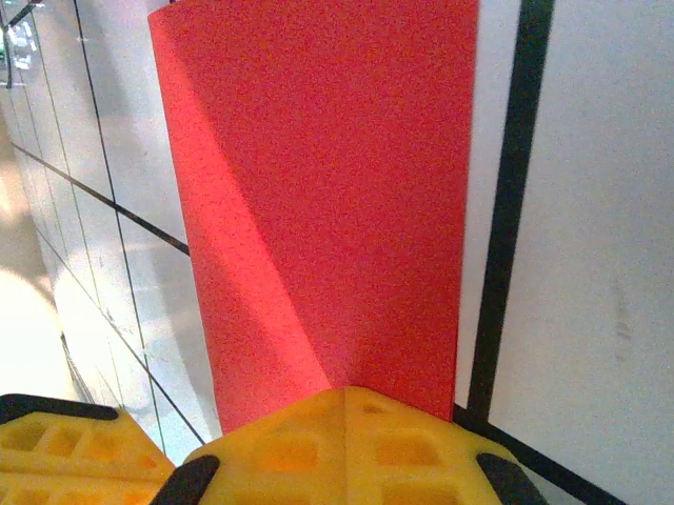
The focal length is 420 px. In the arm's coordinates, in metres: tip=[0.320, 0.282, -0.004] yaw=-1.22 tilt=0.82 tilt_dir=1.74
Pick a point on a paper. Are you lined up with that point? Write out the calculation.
Paper: at (337, 189)
Spot straight below the gripper: (345, 410)
Offset right in the image ≈ 0.004 m
Offset up in the image ≈ 0.051 m
Image right, in the arm's axes = (cos(yaw), sin(yaw)) = (cos(-1.22), sin(-1.22)) = (0.344, -0.939)
Image up, in the arm's axes = (-sin(yaw), cos(yaw)) = (0.939, 0.344)
Move = offset right * image right + offset up * image up = 0.004 * (0.344, -0.939) + 0.051 * (0.939, 0.344) = (0.049, 0.014) m
Target = tip + move = (0.320, 0.282) + (0.049, 0.014) = (0.369, 0.296) m
Distance to move = sqrt(0.049^2 + 0.014^2) = 0.051 m
Lined up (within 0.02 m)? 0.051 >= 0.02, so no
